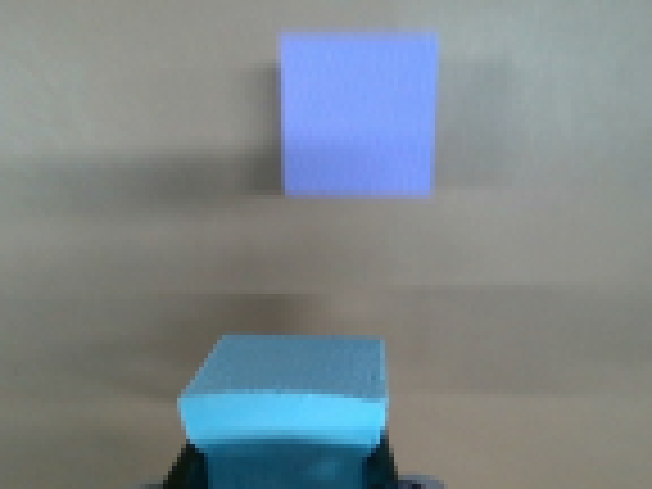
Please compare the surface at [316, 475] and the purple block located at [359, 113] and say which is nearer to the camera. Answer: Should be the surface at [316, 475].
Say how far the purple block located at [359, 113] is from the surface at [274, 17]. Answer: About 3.3 inches.
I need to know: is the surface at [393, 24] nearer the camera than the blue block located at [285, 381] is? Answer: No
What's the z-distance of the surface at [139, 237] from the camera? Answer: Roughly 10.7 inches.
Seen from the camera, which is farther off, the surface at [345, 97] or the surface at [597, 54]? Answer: The surface at [597, 54] is farther.
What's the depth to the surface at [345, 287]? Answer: The camera is 10.7 inches from the surface at [345, 287].
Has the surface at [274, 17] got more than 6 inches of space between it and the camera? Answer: Yes
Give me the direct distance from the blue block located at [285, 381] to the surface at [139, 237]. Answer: approx 6.5 inches
